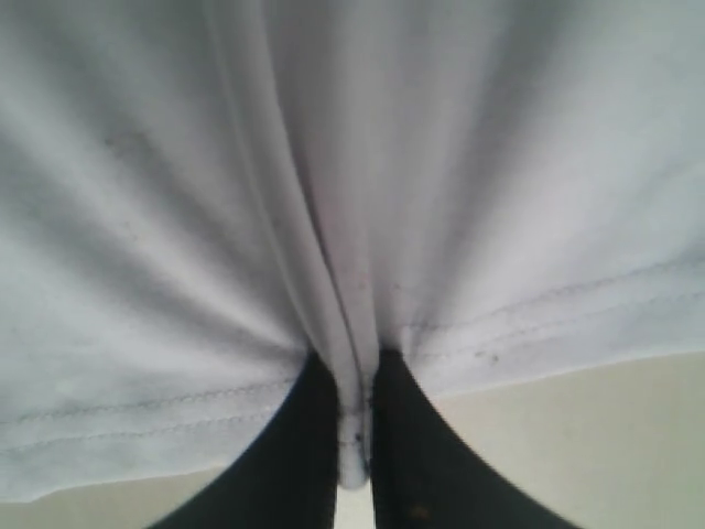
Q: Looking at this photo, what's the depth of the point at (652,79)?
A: ~3.7 inches
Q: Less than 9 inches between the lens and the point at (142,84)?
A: yes
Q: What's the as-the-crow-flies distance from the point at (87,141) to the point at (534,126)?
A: ~3.2 inches
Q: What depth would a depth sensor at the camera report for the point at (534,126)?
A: ~3.9 inches
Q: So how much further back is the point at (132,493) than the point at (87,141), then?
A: ~1.1 inches
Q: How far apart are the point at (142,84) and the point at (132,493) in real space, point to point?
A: ~3.6 inches
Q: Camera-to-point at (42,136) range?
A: ~3.8 inches
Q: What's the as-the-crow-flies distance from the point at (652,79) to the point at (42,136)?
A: ~4.2 inches
